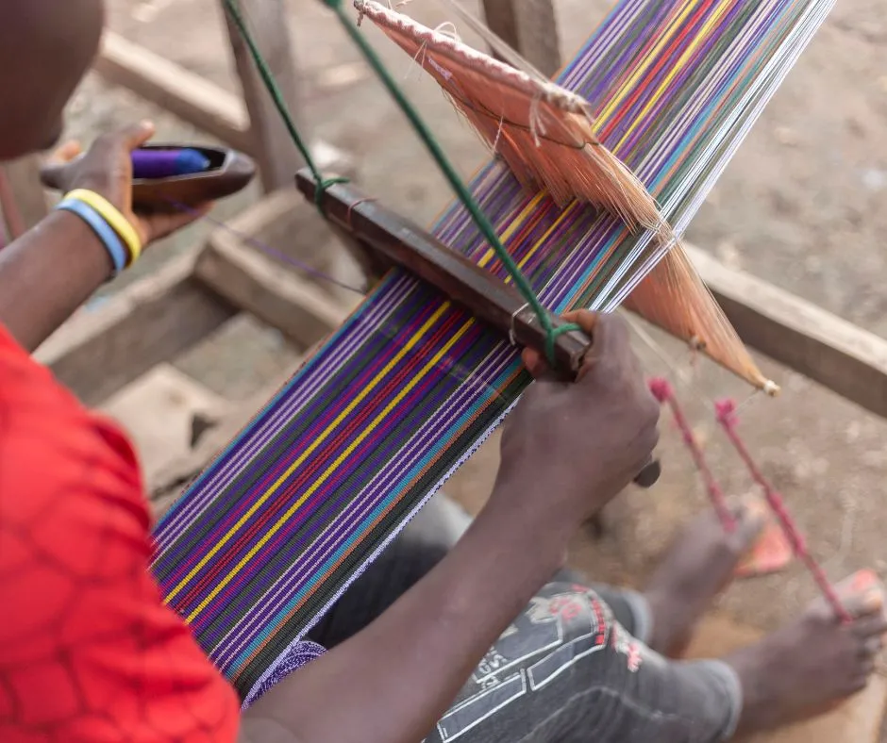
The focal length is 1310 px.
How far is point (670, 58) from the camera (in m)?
0.804
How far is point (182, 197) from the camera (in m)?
0.946
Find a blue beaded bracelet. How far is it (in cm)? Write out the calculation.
Pixel: (99, 231)
Opposite edges: (71, 199), (127, 262)
Size in the image = sqrt((127 - 71)**2 + (262 - 199)**2) = 84 px
Actual size ~ 5.9 cm
Distance = focal length * actual size / size in the image = 1310 * 5.9 / 84 = 92.0 cm
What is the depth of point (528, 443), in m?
0.724
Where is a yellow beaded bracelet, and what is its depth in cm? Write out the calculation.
Pixel: (111, 220)
Opposite edges: (80, 189), (141, 254)
Size in the image = sqrt((141 - 80)**2 + (254 - 189)**2) = 89 px
Actual size ~ 6.1 cm
Distance = focal length * actual size / size in the image = 1310 * 6.1 / 89 = 89.8 cm
